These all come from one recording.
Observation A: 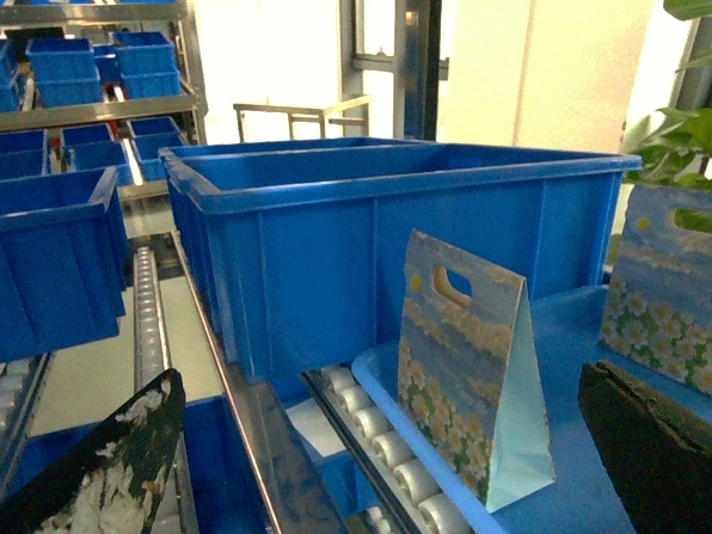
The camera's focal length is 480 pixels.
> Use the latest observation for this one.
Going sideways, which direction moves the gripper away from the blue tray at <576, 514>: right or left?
left
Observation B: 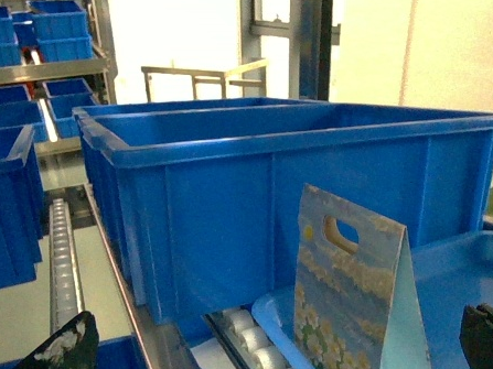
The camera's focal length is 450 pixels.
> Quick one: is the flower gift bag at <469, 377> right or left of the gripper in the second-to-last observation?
right
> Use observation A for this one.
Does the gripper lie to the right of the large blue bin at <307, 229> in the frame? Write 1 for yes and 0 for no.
1
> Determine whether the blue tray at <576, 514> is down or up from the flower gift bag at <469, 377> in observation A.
down
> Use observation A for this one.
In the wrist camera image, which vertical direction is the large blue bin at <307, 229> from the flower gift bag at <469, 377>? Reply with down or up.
up
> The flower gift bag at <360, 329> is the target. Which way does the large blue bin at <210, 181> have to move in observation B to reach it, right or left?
right
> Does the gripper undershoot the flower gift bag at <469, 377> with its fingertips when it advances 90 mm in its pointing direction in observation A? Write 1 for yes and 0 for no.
1
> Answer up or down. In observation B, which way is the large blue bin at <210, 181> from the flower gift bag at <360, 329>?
up
